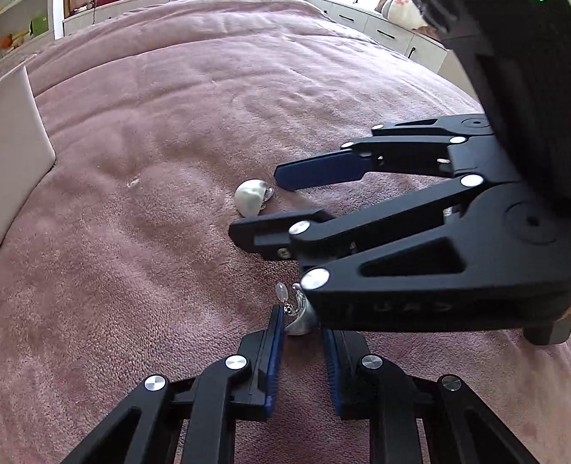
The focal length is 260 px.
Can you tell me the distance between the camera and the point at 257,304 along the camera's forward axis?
11.5 centimetres

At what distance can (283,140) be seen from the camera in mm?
183

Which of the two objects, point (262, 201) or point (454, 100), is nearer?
point (262, 201)

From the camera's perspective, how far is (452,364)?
102 millimetres

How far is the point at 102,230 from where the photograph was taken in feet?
0.389

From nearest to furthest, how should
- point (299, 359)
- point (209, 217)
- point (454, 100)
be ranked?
point (299, 359)
point (209, 217)
point (454, 100)

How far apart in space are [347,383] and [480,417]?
42 mm

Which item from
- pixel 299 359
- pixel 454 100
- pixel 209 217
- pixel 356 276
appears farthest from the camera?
pixel 454 100

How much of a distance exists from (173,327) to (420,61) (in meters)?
1.599

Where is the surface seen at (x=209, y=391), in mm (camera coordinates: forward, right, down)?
(61, -22, 44)

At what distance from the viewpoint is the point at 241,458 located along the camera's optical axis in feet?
0.236

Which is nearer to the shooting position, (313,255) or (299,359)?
(313,255)

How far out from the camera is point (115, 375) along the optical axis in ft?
0.263

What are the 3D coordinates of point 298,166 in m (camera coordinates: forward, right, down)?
(0.141, 0.007, -0.036)

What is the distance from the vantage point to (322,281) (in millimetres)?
63

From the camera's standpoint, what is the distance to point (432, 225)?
0.070 metres

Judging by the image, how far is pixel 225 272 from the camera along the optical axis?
0.121m

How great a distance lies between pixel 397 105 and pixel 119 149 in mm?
280

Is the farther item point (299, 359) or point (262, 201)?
point (262, 201)

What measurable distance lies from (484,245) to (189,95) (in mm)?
249

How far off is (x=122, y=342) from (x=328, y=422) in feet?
0.305

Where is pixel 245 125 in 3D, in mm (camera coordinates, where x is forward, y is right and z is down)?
(188, -31, -82)

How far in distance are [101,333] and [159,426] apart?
2.53 inches
